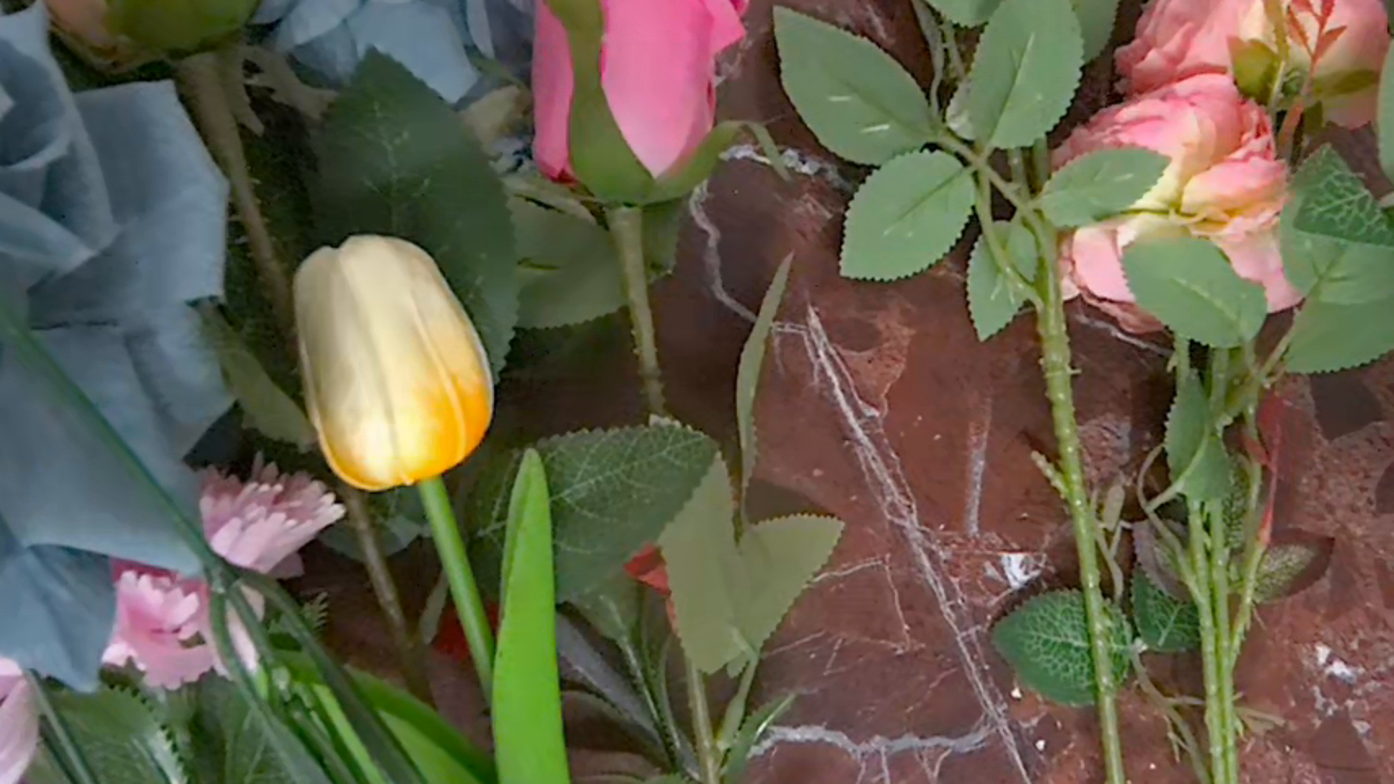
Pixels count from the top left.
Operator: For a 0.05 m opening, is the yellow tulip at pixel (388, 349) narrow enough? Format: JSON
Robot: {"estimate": true}
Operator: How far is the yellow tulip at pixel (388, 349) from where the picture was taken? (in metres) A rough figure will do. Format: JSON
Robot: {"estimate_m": 0.20}
